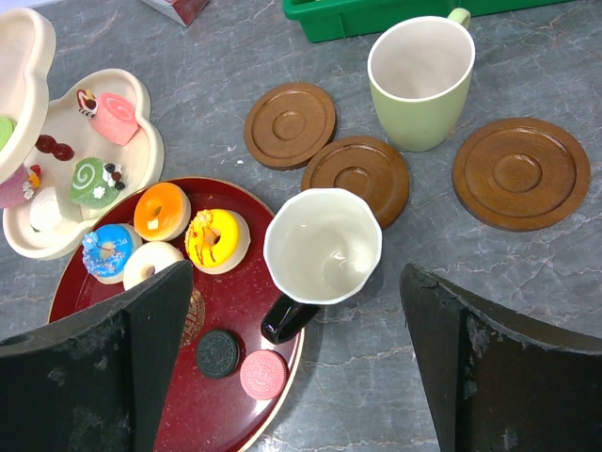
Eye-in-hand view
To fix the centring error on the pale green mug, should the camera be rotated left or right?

right

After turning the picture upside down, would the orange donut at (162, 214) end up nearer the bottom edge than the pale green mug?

no

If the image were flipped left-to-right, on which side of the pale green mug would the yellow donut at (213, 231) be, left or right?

right

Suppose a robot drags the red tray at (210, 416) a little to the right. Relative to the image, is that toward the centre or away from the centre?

toward the centre

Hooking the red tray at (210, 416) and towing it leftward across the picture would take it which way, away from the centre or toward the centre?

away from the centre

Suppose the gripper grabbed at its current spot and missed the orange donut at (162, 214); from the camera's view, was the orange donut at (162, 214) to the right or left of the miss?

left

